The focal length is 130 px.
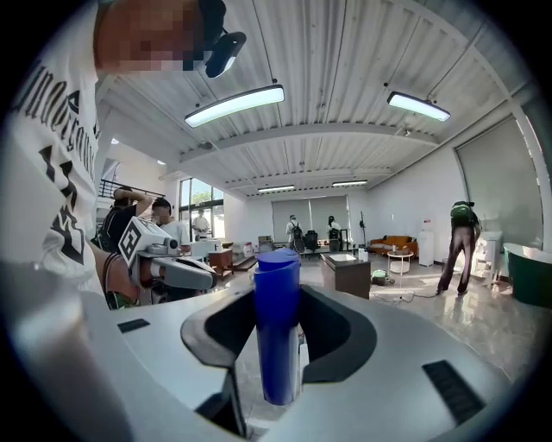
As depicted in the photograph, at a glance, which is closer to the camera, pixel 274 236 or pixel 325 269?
pixel 325 269

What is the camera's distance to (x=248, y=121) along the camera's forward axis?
1727 millimetres

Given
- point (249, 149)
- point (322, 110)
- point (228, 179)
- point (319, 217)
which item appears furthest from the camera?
point (319, 217)

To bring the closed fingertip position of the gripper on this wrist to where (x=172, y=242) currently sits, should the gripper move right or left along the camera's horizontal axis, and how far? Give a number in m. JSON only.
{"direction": "left", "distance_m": 0.213}

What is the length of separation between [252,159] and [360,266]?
3.022 metres

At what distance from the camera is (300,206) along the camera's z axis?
5753mm

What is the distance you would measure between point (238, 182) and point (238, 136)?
2.187 m

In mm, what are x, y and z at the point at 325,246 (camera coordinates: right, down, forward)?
(2070, 1098, 5461)

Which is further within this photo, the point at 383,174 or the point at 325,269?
the point at 383,174

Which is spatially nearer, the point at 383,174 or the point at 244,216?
the point at 383,174

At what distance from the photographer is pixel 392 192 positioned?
146.21 inches

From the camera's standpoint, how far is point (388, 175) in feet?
11.802

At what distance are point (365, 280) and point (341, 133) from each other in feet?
7.347

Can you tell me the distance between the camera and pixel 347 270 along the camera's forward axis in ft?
4.535

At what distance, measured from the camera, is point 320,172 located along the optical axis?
3729 millimetres

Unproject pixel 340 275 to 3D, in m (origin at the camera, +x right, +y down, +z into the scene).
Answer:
(0.733, 0.644, 1.392)

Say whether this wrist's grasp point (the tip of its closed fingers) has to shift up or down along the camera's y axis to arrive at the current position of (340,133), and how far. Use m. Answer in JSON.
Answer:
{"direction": "up", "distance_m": 1.514}

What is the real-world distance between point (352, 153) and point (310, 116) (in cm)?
169.8

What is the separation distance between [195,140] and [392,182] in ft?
18.912

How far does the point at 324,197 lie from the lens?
5.621m

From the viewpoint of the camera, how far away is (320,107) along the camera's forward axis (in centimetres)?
149.7

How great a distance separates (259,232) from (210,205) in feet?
10.555

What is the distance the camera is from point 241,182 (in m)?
4.090

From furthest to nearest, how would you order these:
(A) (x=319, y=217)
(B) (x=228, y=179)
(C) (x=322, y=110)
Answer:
(A) (x=319, y=217)
(B) (x=228, y=179)
(C) (x=322, y=110)

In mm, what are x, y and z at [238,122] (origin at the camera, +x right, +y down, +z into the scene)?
(-624, -1556, 1707)

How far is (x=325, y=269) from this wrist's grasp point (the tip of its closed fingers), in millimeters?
2060

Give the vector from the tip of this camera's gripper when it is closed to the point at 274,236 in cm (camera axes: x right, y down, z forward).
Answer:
(-15.3, 60.9, 569.5)
